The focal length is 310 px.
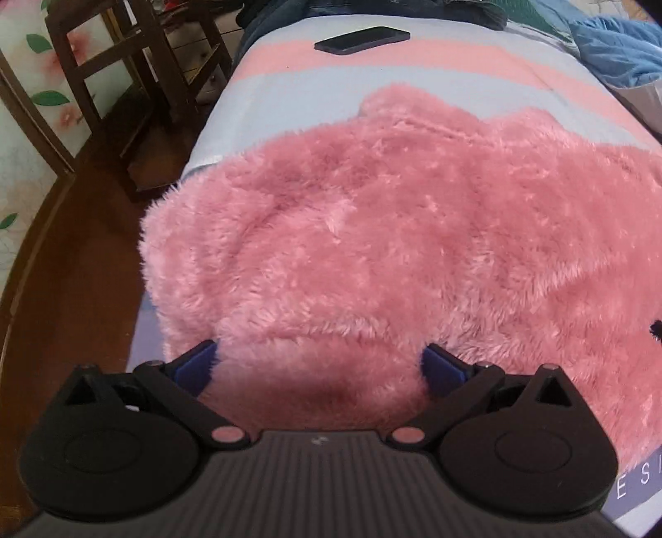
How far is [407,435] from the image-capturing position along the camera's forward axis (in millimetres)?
61

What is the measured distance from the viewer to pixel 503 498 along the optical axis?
0.04 m

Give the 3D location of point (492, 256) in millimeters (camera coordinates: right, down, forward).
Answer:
(82, -9, 133)

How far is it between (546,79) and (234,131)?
48.7cm

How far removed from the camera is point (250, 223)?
0.14 metres

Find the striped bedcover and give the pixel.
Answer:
(413,62)

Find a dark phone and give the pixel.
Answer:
[362, 39]

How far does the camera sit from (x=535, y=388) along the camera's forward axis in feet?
0.23

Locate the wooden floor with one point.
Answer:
(83, 269)

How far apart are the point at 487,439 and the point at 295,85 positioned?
399 millimetres

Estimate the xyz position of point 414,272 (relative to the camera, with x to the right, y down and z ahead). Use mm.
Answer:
(41, -1, 132)

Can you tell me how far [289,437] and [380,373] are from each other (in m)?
0.07

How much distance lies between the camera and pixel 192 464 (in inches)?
1.92

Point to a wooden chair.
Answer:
[161,61]

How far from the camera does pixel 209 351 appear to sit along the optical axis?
120mm

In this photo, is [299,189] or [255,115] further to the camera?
[255,115]

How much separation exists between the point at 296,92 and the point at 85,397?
0.36 meters

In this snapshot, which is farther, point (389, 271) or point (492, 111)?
point (492, 111)

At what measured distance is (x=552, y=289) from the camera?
0.13m

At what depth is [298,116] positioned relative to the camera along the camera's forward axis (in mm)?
294

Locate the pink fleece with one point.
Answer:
(393, 248)

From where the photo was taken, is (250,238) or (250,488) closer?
(250,488)
